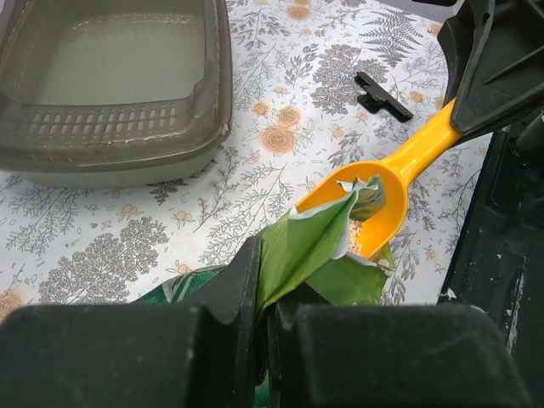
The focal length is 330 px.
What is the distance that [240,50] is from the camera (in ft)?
1.645

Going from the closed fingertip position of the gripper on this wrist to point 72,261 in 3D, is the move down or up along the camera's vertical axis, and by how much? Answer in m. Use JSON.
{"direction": "down", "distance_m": 0.036}

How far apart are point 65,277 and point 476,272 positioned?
415 millimetres

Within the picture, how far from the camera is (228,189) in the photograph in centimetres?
37.8

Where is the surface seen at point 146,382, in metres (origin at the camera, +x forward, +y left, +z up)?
(0.032, 0.012, -0.017)

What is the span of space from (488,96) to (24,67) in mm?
477

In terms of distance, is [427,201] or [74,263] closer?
[74,263]

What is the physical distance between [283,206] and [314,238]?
278 mm

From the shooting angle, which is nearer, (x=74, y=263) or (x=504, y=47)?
(x=504, y=47)

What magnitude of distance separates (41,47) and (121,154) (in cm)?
26.8

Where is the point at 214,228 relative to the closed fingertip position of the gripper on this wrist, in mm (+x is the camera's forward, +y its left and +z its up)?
(205, 52, -4)

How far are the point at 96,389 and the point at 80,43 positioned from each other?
0.587 meters

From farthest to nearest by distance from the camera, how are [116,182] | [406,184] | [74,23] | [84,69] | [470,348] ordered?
1. [74,23]
2. [84,69]
3. [116,182]
4. [406,184]
5. [470,348]

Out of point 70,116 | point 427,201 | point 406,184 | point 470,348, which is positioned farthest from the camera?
point 427,201

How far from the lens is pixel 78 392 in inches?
1.13

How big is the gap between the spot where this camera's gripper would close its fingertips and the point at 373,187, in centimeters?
6.4

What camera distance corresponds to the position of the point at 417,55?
511mm

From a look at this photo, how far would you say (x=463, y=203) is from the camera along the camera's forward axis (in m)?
0.381

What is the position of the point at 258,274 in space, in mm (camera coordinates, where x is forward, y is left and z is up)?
(106, 2, -22)

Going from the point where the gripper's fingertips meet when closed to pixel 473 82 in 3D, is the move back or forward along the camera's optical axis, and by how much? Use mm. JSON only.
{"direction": "forward", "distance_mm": 71}

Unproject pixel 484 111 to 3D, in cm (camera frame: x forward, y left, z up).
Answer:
(21.5, -14.3, 6.2)

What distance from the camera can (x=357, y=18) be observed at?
1.820 feet

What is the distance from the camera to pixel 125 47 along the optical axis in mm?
488

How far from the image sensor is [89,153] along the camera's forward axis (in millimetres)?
304

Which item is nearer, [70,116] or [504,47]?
[504,47]

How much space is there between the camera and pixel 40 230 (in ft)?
1.134

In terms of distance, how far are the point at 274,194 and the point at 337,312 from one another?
13.49 inches
